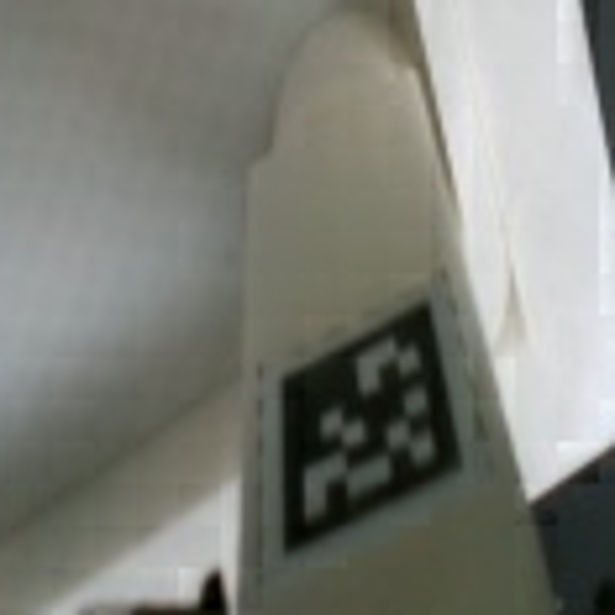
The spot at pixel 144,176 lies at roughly 0.18 m from the camera.
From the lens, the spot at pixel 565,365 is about 0.16 m away.
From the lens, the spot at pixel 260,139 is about 0.18 m away.
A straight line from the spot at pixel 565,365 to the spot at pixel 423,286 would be 0.07 m long.
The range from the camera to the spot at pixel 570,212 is 0.16 m.
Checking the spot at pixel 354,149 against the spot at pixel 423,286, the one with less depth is the spot at pixel 423,286.
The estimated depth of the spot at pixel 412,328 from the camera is 0.09 m.
